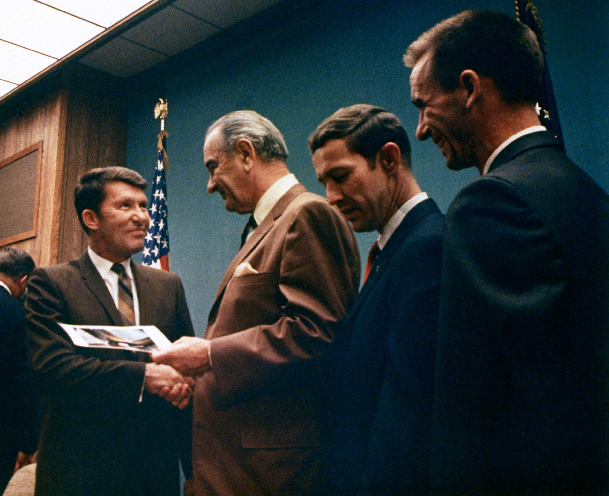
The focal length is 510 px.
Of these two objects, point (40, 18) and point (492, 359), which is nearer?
point (492, 359)

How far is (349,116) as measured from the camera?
4.48 feet

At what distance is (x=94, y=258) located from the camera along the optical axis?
2094 mm

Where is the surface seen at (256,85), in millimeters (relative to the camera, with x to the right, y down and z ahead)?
(-356, -1209, 3816)

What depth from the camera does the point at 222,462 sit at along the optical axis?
1.28 m

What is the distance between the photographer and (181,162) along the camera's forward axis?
4289mm

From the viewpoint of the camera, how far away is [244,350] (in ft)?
4.02

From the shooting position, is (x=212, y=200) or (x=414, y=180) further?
(x=212, y=200)

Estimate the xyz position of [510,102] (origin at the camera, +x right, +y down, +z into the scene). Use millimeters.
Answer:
(366, -258, 909)

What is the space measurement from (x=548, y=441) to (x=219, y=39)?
4.06 meters

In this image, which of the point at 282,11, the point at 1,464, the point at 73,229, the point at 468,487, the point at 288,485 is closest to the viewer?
the point at 468,487

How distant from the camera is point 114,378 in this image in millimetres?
1686

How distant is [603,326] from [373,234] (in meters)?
2.26

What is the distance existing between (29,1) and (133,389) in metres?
3.22

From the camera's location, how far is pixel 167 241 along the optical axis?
358 centimetres

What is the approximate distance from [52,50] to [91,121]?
2.32 ft

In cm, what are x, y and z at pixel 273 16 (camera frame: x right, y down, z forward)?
(-23, -169, 375)

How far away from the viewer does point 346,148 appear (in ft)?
4.42

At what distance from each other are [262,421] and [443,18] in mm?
2437

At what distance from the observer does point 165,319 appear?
2041mm

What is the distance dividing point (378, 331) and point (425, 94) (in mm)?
500

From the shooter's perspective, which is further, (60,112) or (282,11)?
(60,112)

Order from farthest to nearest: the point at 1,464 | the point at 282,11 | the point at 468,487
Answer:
1. the point at 282,11
2. the point at 1,464
3. the point at 468,487
